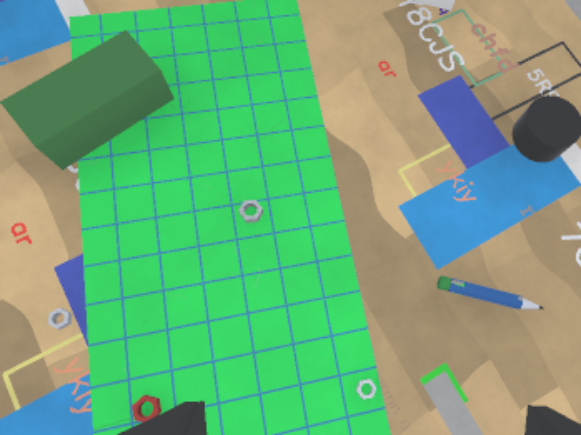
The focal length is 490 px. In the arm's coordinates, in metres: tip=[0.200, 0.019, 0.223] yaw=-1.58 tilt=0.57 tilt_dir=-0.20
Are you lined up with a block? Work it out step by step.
Block: at (89, 100)
Going straight down, the gripper lands at: (326, 390)
Offset right in the image ≈ -0.184 m
Offset up in the image ≈ 0.203 m
Image right, in the arm's axes = (cos(yaw), sin(yaw)) = (cos(-1.58), sin(-1.58)) = (-0.009, -1.000)
Image up, in the arm's axes = (-sin(yaw), cos(yaw)) = (1.000, -0.009)
Move = offset right × image right + offset up × image up = -0.184 × (-0.009, -1.000) + 0.203 × (1.000, -0.009) = (0.205, 0.182) m
New position = tip + move = (0.200, 0.019) + (0.205, 0.182) = (0.405, 0.201) m
Length of the move = √(0.205² + 0.182²) = 0.274 m
Lined up (within 0.02 m)? 0.274 ≥ 0.02, so no
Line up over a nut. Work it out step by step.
Nut: at (370, 394)
Going straight down, the gripper lands at: (326, 390)
Offset right in the image ≈ 0.031 m
Offset up in the image ≈ -0.002 m
Image right, in the arm's axes = (cos(yaw), sin(yaw)) = (cos(-1.58), sin(-1.58)) = (-0.009, -1.000)
Image up, in the arm's axes = (-sin(yaw), cos(yaw)) = (1.000, -0.009)
Move = offset right × image right + offset up × image up = 0.031 × (-0.009, -1.000) + (-0.002) × (1.000, -0.009) = (-0.002, -0.031) m
New position = tip + move = (0.200, 0.019) + (-0.002, -0.031) = (0.198, -0.012) m
Length of the move = √((-0.002)² + (-0.031)²) = 0.031 m
Lined up before the move (within 0.02 m)? 0.031 ≥ 0.02, so no
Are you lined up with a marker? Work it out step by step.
Marker: at (485, 294)
Going straight down, the gripper lands at: (326, 390)
Offset right in the image ≈ 0.122 m
Offset up in the image ≈ 0.072 m
Image right, in the arm's axes = (cos(yaw), sin(yaw)) = (cos(-1.58), sin(-1.58)) = (-0.009, -1.000)
Image up, in the arm's axes = (-sin(yaw), cos(yaw)) = (1.000, -0.009)
Move = offset right × image right + offset up × image up = 0.122 × (-0.009, -1.000) + 0.072 × (1.000, -0.009) = (0.071, -0.123) m
New position = tip + move = (0.200, 0.019) + (0.071, -0.123) = (0.271, -0.104) m
Length of the move = √(0.071² + (-0.123)²) = 0.142 m
Lined up (within 0.02 m)? 0.142 ≥ 0.02, so no
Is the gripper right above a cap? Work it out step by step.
Cap: at (546, 129)
Going straight down, the gripper lands at: (326, 390)
Offset right in the image ≈ 0.178 m
Offset up in the image ≈ 0.210 m
Image right, in the arm's axes = (cos(yaw), sin(yaw)) = (cos(-1.58), sin(-1.58)) = (-0.009, -1.000)
Image up, in the arm's axes = (-sin(yaw), cos(yaw)) = (1.000, -0.009)
Move = offset right × image right + offset up × image up = 0.178 × (-0.009, -1.000) + 0.210 × (1.000, -0.009) = (0.208, -0.180) m
New position = tip + move = (0.200, 0.019) + (0.208, -0.180) = (0.408, -0.161) m
Length of the move = √(0.208² + (-0.180)²) = 0.275 m
Lined up (within 0.02 m)? 0.275 ≥ 0.02, so no
